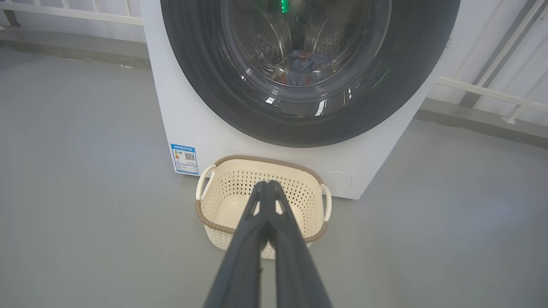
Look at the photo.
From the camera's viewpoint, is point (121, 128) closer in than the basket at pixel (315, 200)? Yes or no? no
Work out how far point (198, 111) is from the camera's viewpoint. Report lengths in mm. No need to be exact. 478 millimeters
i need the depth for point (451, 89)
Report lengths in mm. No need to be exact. 1326 millimeters
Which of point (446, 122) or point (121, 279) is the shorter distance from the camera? point (121, 279)
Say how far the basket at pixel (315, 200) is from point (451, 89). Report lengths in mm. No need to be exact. 1415 millimeters
